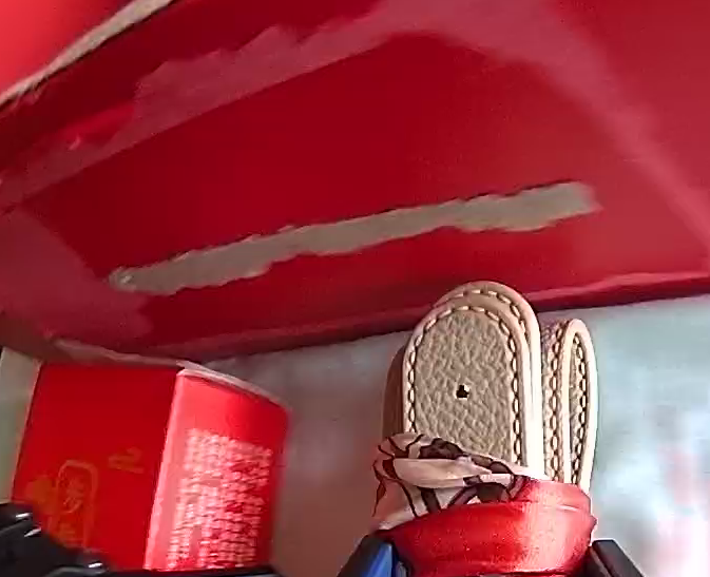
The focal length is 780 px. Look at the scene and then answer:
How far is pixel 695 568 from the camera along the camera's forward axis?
149 mm

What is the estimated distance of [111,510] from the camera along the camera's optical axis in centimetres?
17.8

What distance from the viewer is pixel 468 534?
11.8cm

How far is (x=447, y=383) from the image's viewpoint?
5.23 inches

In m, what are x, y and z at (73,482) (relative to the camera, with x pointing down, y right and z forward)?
(0.046, -0.072, 0.190)

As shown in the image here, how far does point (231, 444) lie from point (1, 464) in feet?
0.551

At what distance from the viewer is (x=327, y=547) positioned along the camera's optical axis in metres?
0.196

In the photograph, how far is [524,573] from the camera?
0.117m

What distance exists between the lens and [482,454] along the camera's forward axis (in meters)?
0.127

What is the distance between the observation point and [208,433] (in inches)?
7.27

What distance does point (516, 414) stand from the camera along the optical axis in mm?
127

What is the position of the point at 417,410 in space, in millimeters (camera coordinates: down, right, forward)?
(20, 10, 133)

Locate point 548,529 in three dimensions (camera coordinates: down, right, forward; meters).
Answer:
(0.037, 0.029, 0.117)
